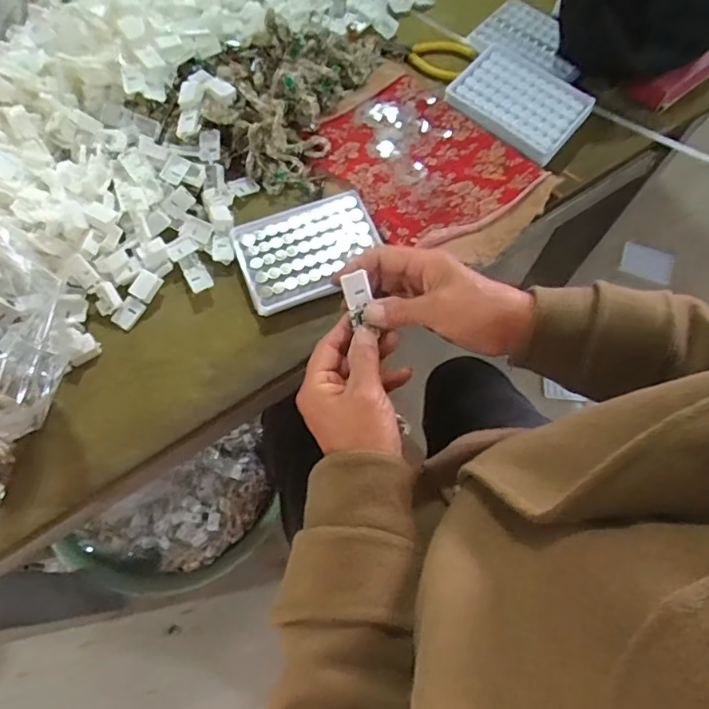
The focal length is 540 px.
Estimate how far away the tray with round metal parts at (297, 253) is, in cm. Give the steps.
Edge pixels: (242, 275), (376, 228)
Actual span ≈ 13.0 cm
Apparent span = √((376 - 242)² + (275 - 228)²) = 142 px
Distance from the camera = focal length × actual span / apparent span = 540 × 13.0 / 142 = 49.4 cm
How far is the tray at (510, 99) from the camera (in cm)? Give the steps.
Edge pixels: (467, 65), (571, 135)
Actual span ≈ 13.3 cm
Apparent span = √((571 - 467)² + (135 - 65)²) = 125 px
Distance from the camera = focal length × actual span / apparent span = 540 × 13.3 / 125 = 57.5 cm
